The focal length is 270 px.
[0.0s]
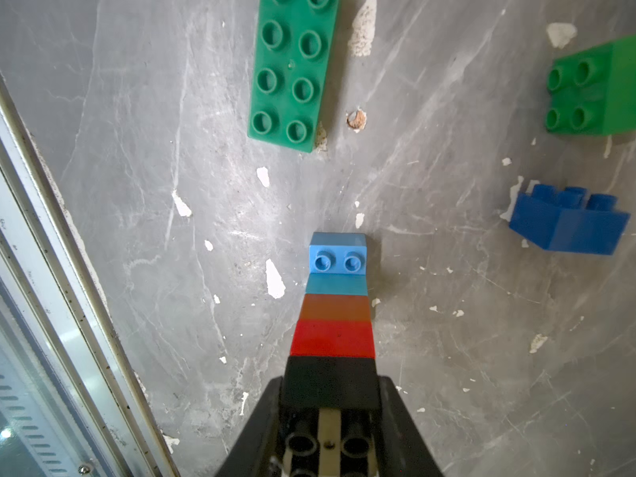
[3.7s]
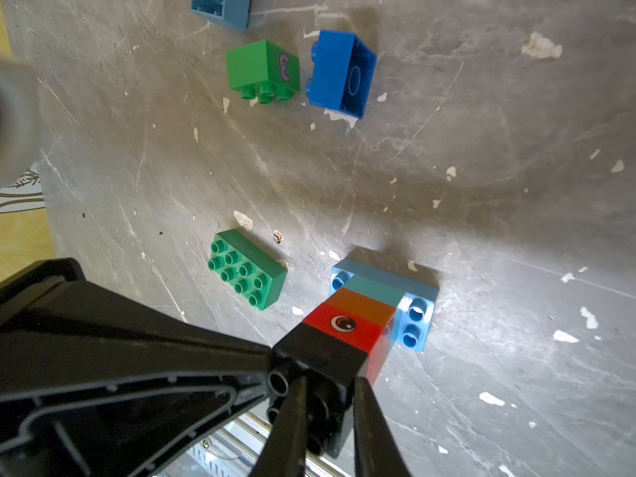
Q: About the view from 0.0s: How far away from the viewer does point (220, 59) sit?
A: 12.9 cm.
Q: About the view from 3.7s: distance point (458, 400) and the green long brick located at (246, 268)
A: 15.9 cm.
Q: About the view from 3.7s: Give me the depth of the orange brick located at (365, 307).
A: 12.5 cm.
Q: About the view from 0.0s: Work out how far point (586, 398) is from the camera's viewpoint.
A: 18.2 cm.
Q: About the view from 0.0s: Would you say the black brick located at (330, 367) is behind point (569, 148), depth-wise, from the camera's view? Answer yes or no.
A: No.
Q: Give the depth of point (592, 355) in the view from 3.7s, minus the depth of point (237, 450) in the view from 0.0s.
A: 5.9 cm.
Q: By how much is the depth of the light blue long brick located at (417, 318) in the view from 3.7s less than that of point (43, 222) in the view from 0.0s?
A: 2.7 cm.
